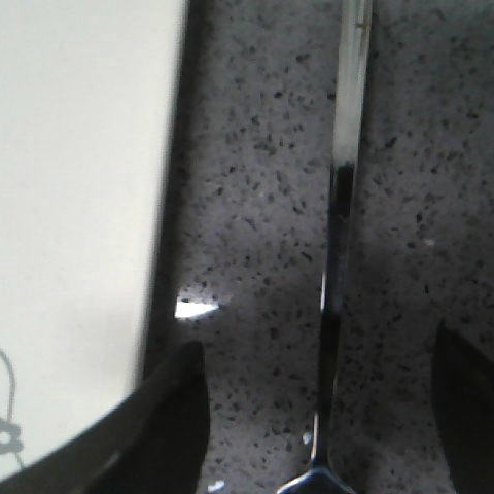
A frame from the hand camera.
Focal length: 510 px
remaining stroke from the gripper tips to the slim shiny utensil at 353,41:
5.9 centimetres
